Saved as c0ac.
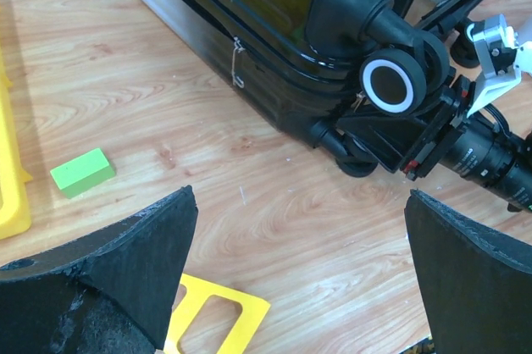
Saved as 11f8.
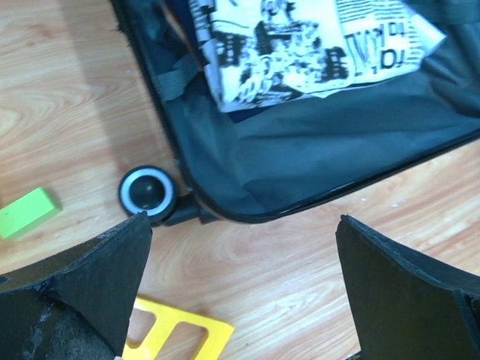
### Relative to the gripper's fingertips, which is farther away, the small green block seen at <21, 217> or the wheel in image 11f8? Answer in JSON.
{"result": "small green block"}

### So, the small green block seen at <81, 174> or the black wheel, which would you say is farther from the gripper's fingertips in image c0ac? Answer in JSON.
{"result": "small green block"}

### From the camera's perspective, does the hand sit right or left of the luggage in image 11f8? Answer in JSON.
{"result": "left"}

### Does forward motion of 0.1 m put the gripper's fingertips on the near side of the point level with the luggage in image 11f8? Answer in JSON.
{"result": true}

